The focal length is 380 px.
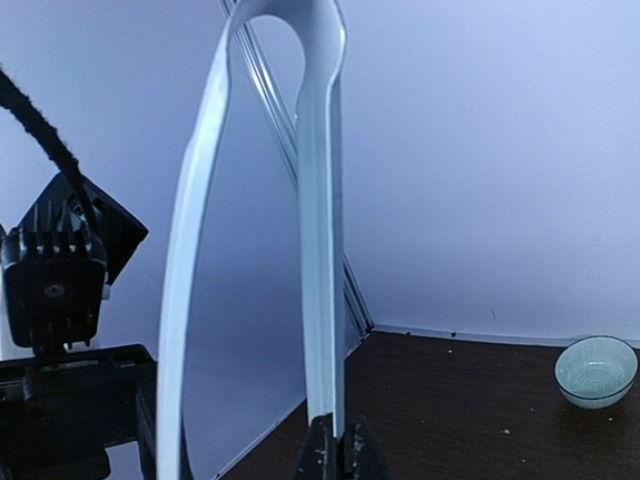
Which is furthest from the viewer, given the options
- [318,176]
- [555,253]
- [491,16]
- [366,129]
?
[366,129]

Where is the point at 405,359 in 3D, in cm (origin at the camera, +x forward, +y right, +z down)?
(64.9, 15.4, 21.6)

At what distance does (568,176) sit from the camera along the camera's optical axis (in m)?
0.419

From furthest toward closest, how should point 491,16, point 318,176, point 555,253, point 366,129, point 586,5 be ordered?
1. point 366,129
2. point 555,253
3. point 491,16
4. point 586,5
5. point 318,176

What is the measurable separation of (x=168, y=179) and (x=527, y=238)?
56.0 centimetres

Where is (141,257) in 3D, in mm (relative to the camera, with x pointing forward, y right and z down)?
(532, -271, 28)

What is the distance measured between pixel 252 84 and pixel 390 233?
0.389m

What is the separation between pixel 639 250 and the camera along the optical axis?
38.0cm

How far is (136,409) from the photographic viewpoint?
154 millimetres

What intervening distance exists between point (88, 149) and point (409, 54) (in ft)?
1.623

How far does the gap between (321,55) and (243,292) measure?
0.606 metres

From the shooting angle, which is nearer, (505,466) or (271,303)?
(505,466)

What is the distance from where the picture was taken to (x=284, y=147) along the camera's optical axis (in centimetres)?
72.5

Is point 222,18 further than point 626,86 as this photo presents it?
Yes

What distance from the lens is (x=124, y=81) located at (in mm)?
514

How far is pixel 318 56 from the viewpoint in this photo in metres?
0.078

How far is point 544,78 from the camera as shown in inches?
15.13

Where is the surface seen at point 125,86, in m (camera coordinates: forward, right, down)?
(0.515, -0.314, -0.242)

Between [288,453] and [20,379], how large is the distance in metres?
0.496

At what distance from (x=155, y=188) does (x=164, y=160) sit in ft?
0.158

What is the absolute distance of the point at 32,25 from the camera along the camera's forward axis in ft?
1.304

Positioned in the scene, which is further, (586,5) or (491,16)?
(491,16)

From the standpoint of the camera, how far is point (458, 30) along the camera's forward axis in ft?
1.412
